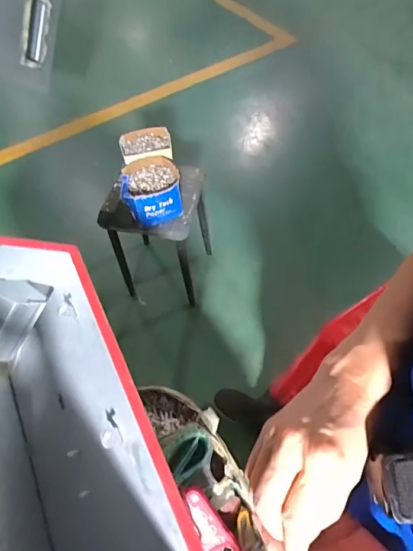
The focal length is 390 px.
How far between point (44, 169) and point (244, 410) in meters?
1.588

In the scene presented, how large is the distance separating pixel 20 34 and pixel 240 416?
1.250 meters

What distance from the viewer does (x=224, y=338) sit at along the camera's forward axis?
4.732 feet

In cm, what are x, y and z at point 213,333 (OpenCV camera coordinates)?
(2.7, 21.1, 144.3)

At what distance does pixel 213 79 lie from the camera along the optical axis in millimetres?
2145

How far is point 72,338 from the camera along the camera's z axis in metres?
0.577

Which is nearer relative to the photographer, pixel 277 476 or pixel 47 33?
pixel 277 476

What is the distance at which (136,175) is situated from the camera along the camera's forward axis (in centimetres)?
107.8

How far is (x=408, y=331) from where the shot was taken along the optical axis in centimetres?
31.0

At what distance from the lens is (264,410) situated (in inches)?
46.95

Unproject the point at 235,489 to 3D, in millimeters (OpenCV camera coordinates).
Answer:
(53, 395, 729)

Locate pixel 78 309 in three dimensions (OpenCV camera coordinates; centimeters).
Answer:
(-18.5, 4.9, 57.0)

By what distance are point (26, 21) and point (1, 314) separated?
3.072 ft

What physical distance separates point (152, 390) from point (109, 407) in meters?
0.368

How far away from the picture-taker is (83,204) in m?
2.130

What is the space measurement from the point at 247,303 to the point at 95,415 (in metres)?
0.980

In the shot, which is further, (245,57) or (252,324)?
(245,57)

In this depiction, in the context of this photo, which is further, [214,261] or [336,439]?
[214,261]

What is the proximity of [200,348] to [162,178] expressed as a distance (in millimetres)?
652

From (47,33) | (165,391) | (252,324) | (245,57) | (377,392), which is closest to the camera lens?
(377,392)

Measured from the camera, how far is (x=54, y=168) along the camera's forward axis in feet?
6.797

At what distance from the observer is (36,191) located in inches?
78.49

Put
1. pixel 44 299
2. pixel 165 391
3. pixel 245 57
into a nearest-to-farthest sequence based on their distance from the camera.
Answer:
pixel 44 299, pixel 165 391, pixel 245 57
